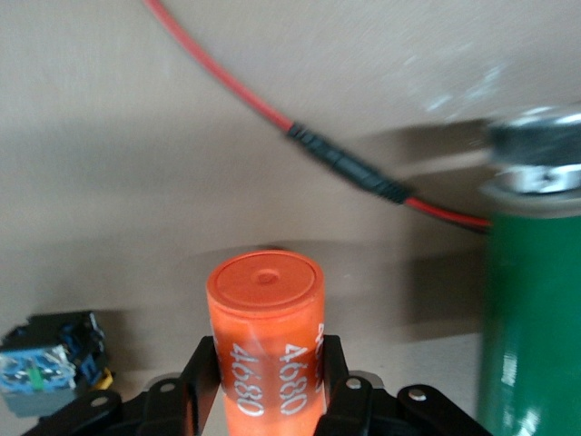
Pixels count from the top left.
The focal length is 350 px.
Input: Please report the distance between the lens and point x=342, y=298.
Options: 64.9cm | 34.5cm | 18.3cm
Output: 18.3cm
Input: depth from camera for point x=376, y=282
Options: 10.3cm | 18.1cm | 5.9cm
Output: 18.1cm
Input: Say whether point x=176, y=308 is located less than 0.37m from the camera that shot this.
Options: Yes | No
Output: Yes
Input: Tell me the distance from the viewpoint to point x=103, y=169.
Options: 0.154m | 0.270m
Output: 0.154m
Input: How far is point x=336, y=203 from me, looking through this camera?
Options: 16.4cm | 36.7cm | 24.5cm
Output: 16.4cm
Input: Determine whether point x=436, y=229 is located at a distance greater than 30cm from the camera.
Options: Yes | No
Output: No
